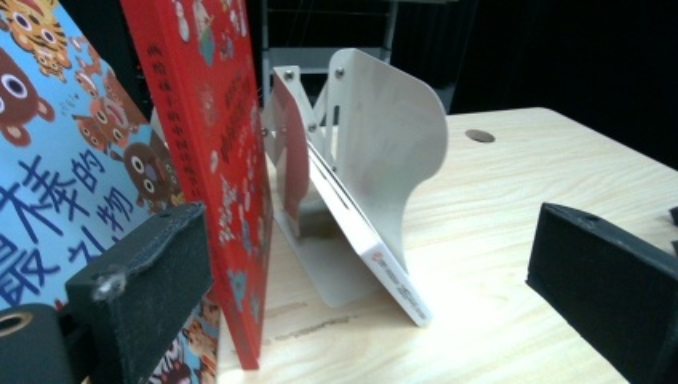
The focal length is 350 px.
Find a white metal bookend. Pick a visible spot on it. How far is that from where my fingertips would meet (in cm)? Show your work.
Where the fingertips would meet: pixel (368, 215), depth ≈ 11.4 cm
White metal bookend: pixel (360, 144), depth ≈ 33.7 cm
Ahead = object depth - fingertip depth = 33.7 - 11.4 = 22.3 cm
Right of the fingertips ≈ 1.1 cm
Down from the fingertips ≈ -5.3 cm
Straight-line distance = sqrt(ahead^2 + right^2 + down^2) = sqrt(22.3^2 + 1.1^2 + (-5.3)^2) = 22.9 cm
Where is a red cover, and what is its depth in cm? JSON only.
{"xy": [189, 32], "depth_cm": 13.8}
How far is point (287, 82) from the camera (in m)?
0.29
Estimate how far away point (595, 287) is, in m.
0.07
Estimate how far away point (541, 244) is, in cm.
9.1
